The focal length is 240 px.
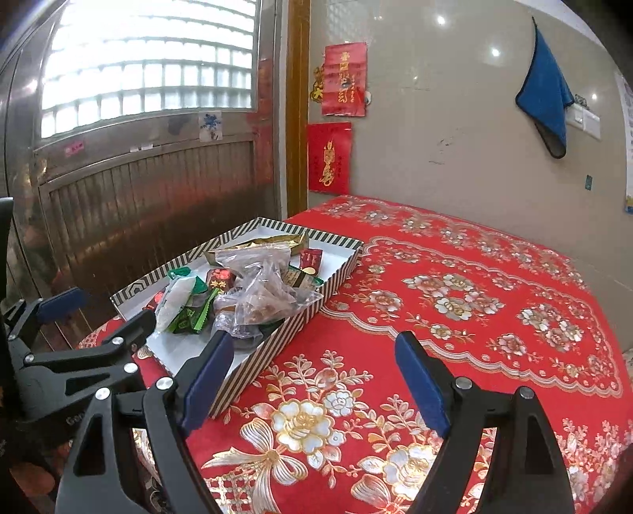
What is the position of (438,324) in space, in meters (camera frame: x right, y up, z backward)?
(0.158, -0.073, -0.274)

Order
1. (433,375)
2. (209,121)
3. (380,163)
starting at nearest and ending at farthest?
(433,375)
(209,121)
(380,163)

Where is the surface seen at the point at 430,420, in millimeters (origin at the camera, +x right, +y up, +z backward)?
(42, -55, -67)

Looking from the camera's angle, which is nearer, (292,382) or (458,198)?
(292,382)

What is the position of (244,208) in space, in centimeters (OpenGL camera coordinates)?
(-21.7, 18.5, -73.1)

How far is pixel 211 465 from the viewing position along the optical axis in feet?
0.427

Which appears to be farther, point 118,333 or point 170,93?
point 170,93

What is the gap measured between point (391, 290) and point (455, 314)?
0.329 ft

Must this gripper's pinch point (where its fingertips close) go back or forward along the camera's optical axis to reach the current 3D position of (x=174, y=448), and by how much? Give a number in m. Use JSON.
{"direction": "back", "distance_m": 0.086}

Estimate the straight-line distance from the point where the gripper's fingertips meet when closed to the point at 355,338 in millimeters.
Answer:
144

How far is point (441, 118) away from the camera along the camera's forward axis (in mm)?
553

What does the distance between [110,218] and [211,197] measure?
29.1 centimetres

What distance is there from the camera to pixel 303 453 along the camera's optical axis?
149 mm

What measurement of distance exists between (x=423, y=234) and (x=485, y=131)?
40.7 centimetres

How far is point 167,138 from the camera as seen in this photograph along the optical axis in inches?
16.85

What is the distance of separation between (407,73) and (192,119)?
24.97 inches

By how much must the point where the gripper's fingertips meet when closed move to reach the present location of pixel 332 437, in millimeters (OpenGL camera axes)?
(14, -102, -32)

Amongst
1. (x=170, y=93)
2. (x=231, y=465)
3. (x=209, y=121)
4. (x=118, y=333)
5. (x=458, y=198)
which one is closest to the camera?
(x=118, y=333)

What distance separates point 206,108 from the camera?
0.486m

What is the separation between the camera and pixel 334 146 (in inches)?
30.11

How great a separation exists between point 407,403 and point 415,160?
0.692 metres

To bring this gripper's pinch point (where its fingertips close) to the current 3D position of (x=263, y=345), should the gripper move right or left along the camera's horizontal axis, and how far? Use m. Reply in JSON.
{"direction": "left", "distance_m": 0.046}

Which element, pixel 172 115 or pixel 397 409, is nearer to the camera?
pixel 397 409

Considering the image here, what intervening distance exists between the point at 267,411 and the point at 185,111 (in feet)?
2.050

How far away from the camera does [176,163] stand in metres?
0.479

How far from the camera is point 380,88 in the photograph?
59.9cm

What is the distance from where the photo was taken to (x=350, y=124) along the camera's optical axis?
27.59 inches
